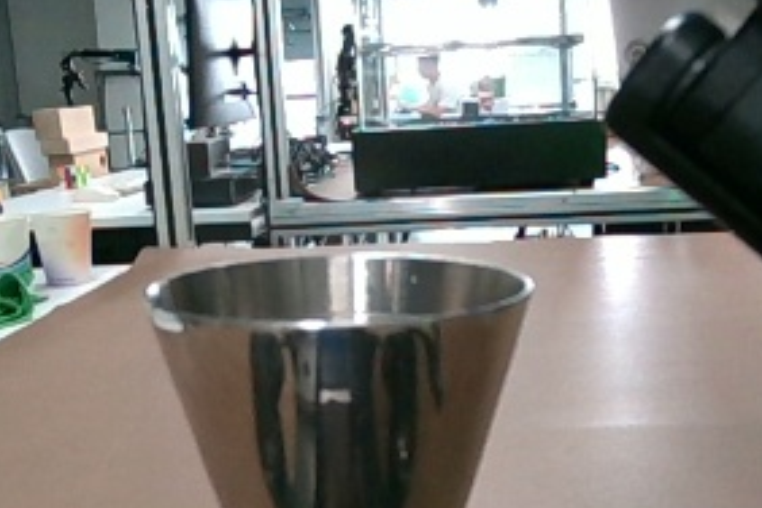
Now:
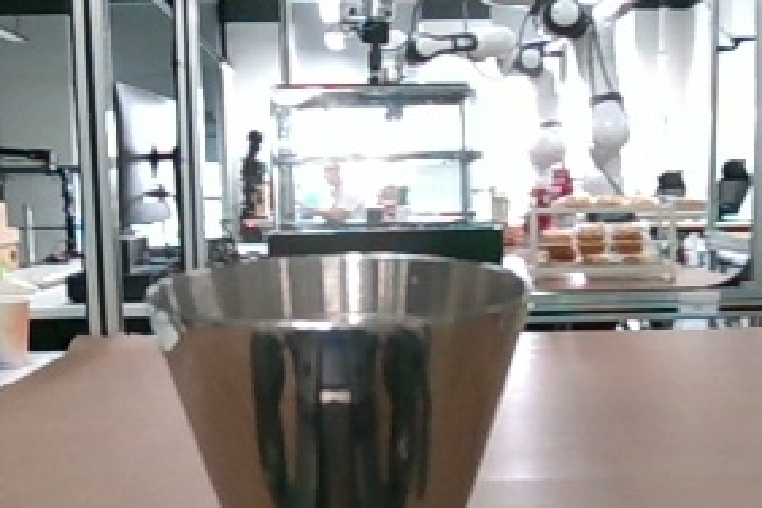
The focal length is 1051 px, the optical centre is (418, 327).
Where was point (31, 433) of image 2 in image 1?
[72, 364]
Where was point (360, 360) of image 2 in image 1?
moved
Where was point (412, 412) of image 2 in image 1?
moved
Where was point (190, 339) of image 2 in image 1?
moved
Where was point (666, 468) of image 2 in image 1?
out of view
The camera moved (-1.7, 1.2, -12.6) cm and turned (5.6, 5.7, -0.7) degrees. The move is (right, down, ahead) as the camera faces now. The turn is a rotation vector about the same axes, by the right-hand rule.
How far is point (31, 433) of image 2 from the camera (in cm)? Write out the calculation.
Match in image 1: (72, 364)
Lens distortion: small
With the camera's turn undone = (72, 364) rotated by (-5.6, -5.7, 0.7) degrees = (-53, 466)
Shift in x = -53 - 31 = -84 px
Pixels from centre = -53 - 418 = -471 px
Depth = (focal length * move right - pixels from centre * move ahead) / shift = (1051 * (-1.7) - (-471) * (-12.6)) / (-84) = (-1786.7 - 5934.6) / (-84) = -7721.3 / (-84) = 91.9 cm
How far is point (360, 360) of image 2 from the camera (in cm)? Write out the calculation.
Match in image 1: it moved, so can't triangulate
Depth: about 11.5 cm
